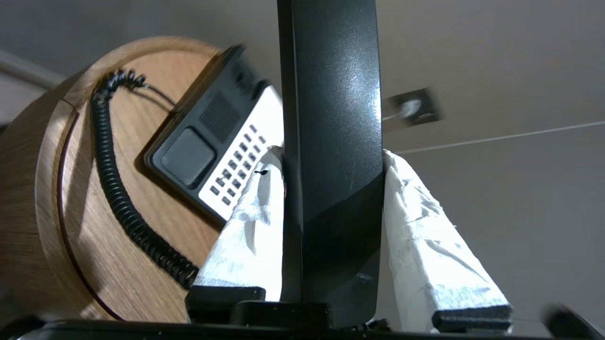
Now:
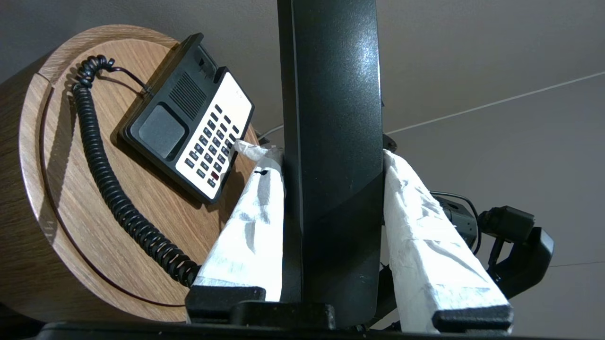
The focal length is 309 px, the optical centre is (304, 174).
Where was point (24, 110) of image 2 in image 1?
[44, 141]
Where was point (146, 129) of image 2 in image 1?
[171, 154]
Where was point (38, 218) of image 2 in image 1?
[47, 256]
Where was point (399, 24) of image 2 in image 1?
[474, 35]
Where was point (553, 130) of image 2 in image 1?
out of view
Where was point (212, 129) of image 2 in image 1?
[244, 152]
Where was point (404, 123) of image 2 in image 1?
[466, 137]
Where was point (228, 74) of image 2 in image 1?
[268, 89]
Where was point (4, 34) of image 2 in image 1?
[65, 34]
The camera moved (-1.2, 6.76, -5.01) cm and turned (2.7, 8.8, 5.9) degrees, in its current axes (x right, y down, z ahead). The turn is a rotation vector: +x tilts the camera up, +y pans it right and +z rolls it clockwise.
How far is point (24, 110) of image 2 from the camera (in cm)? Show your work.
Match in image 1: (44, 141)
Lens distortion: small
Without the rotation = (44, 141) rotated by (-2.7, -8.8, -5.9) degrees = (-51, 185)
Parallax in x = -51 − 24 = -75 px
Pixels from centre = -51 − 304 = -355 px
Depth = (focal length × move right − pixels from centre × move ahead) / parallax = (309 × (-1.2) − (-355) × (-5.01)) / (-75) = (-370.8 − 1778.55) / (-75) = -2149.35 / (-75) = 28.7 cm
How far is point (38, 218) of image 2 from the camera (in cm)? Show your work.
Match in image 1: (47, 256)
Lens distortion: small
Without the rotation = (47, 256) rotated by (-2.7, -8.8, -5.9) degrees = (-38, 320)
Parallax in y = 320 − 218 = 102 px
Pixels from centre = 320 − 174 = 146 px
Depth = (focal length × move down − pixels from centre × move ahead) / parallax = (309 × 6.76 − 146 × (-5.01)) / 102 = (2088.84 − (-731.46)) / 102 = 2820.3 / 102 = 27.7 cm
